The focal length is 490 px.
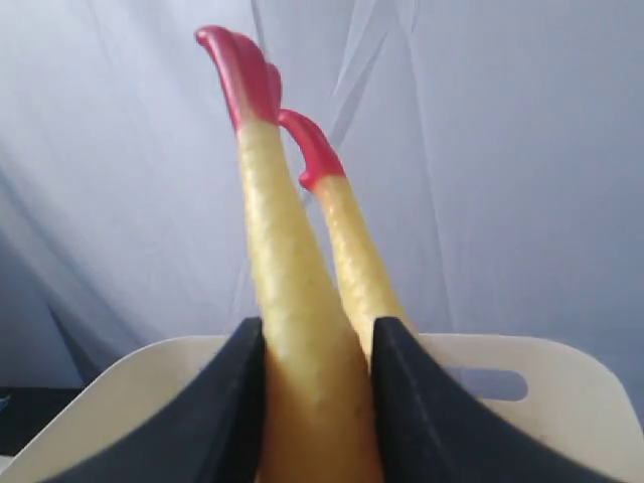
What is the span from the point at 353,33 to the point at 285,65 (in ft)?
0.221

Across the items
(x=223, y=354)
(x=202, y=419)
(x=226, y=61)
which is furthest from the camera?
(x=226, y=61)

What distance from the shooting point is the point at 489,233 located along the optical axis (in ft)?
1.494

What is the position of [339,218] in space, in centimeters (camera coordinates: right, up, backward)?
(0.7, 0.0, -17.8)

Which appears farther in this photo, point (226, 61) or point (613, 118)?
point (613, 118)

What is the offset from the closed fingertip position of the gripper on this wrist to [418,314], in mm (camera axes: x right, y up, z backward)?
(101, -65, -392)

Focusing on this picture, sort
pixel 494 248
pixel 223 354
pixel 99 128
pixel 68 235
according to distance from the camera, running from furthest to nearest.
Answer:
1. pixel 68 235
2. pixel 99 128
3. pixel 494 248
4. pixel 223 354

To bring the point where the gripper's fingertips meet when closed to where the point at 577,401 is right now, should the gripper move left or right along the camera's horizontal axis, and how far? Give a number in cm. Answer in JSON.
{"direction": "right", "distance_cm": 15.7}

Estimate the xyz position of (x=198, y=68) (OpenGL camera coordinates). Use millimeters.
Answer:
(-114, 142, -468)

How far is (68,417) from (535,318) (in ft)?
1.350

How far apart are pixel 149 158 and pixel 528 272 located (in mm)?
403

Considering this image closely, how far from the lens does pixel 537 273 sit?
46.1 centimetres

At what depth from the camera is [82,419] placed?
0.378 m

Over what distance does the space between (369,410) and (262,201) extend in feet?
0.178

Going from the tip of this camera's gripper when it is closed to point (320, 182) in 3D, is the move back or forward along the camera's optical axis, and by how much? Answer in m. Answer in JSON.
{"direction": "forward", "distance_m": 0.062}

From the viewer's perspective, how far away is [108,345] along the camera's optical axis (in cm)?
87.6

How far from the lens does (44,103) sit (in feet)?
1.807

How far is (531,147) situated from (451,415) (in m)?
0.381

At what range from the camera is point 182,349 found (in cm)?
43.6

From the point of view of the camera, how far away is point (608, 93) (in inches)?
15.04

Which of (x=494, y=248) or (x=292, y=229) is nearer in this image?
(x=292, y=229)

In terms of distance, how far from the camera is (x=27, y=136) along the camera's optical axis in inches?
23.13

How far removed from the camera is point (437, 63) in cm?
40.2

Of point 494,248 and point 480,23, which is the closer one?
point 480,23

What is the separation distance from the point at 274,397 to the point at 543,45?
36.8cm

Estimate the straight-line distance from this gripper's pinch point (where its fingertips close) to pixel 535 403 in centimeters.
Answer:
27.9

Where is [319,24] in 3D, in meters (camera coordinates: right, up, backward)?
(-0.001, 0.162, -0.413)
